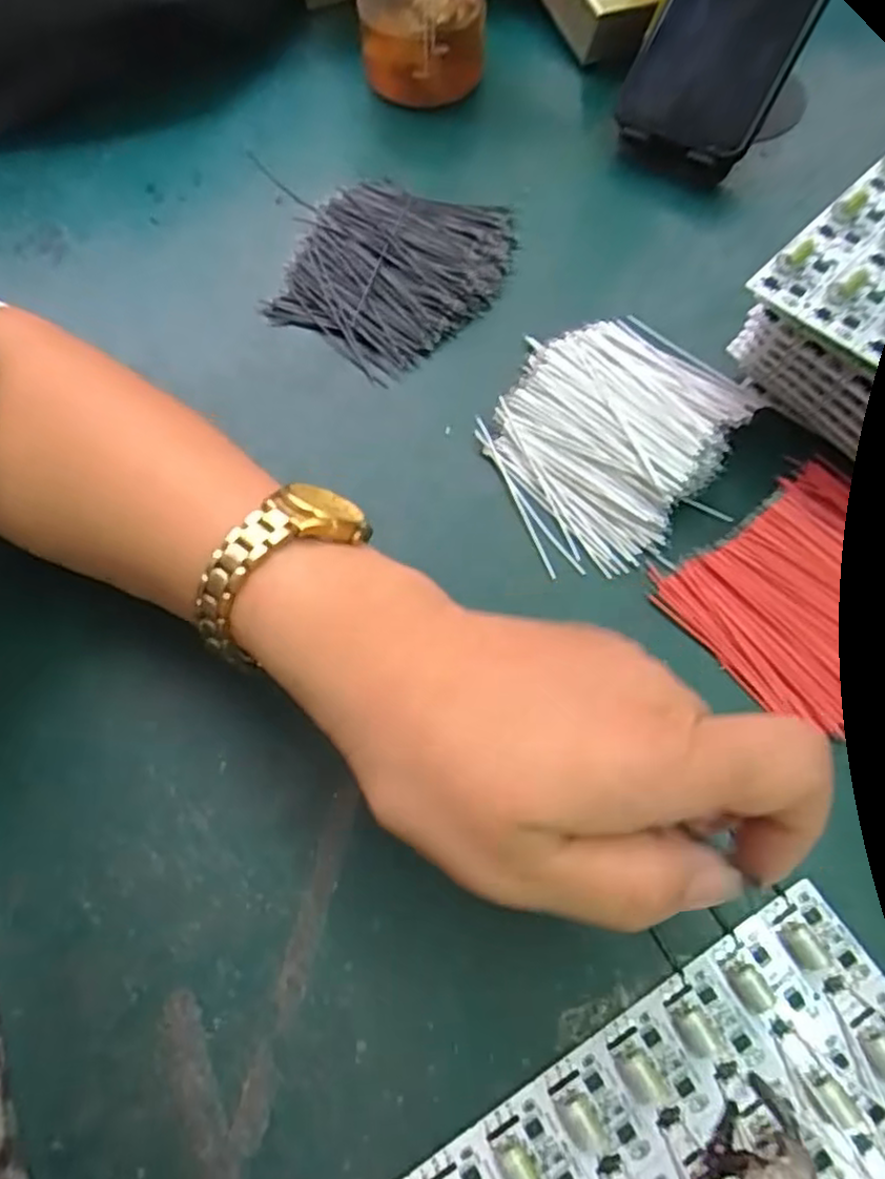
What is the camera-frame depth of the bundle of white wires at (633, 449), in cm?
31.5
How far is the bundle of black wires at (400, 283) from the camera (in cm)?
36.1
